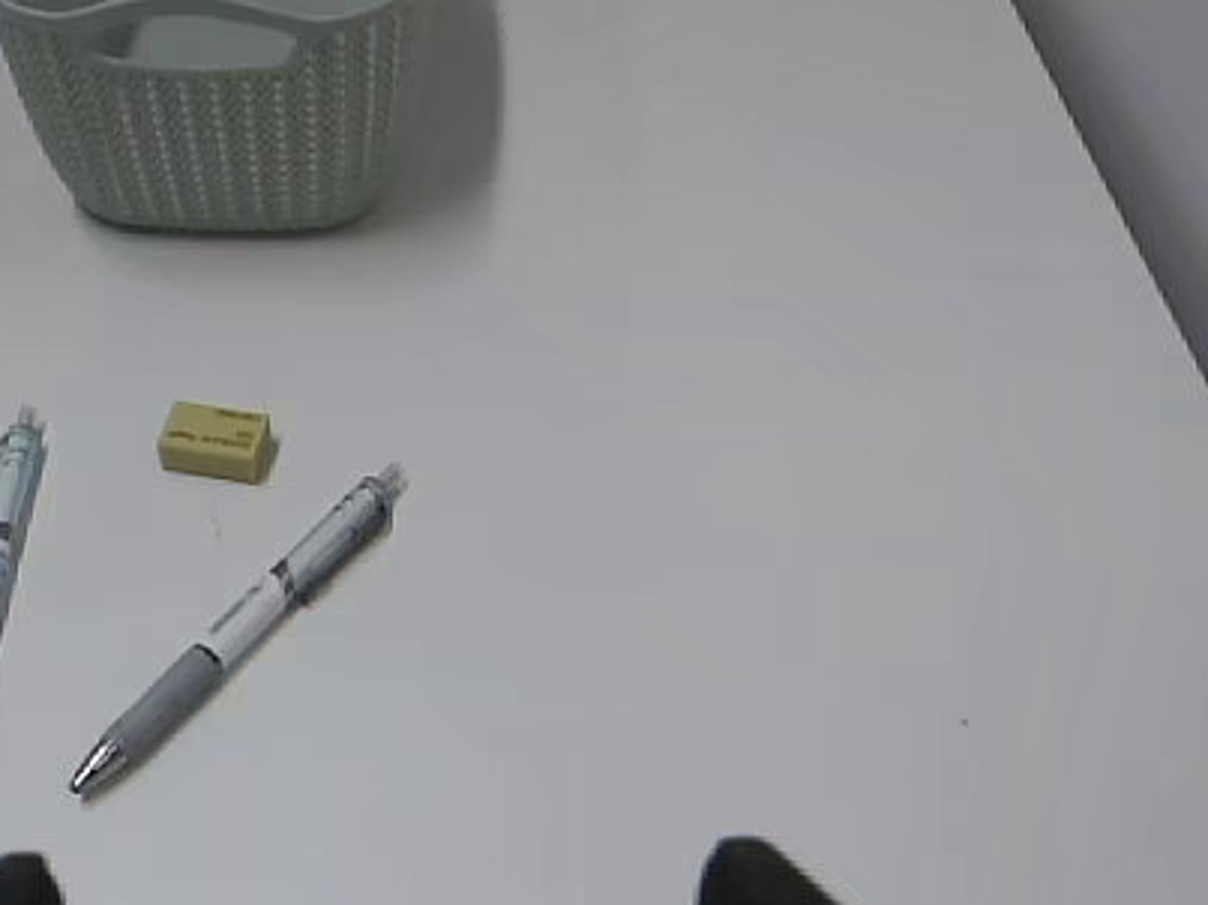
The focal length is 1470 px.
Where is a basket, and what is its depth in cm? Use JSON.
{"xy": [184, 109], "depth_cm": 48.9}
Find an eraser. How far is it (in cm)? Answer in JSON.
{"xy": [223, 442], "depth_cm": 46.1}
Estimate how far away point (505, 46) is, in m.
0.61
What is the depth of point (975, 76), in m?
0.59
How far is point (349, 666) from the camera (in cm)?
41.8
